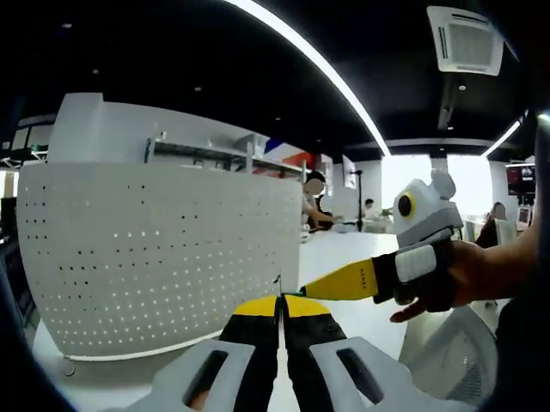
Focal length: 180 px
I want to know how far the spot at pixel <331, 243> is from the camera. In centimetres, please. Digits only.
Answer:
138.5
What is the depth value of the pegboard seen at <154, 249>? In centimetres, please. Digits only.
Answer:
25.5
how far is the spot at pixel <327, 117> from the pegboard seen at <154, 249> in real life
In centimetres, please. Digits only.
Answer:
369.7
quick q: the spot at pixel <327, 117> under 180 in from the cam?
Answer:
Yes.
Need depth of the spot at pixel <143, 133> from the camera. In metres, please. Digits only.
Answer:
1.971
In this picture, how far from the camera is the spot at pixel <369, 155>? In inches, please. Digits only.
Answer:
192.1
